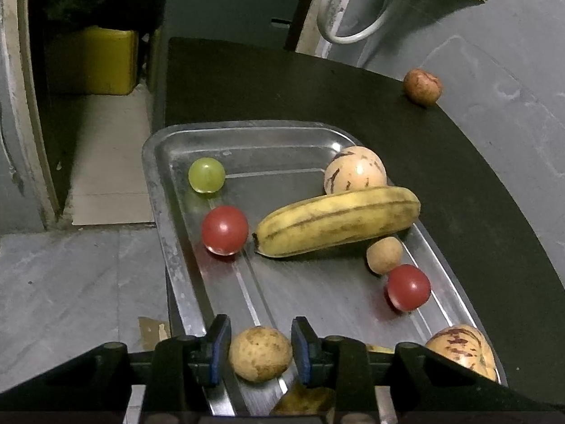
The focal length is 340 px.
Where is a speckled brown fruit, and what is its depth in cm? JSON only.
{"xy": [260, 353], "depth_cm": 14.5}
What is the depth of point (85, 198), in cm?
111.0
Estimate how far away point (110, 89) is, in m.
1.47
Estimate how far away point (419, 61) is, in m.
0.56
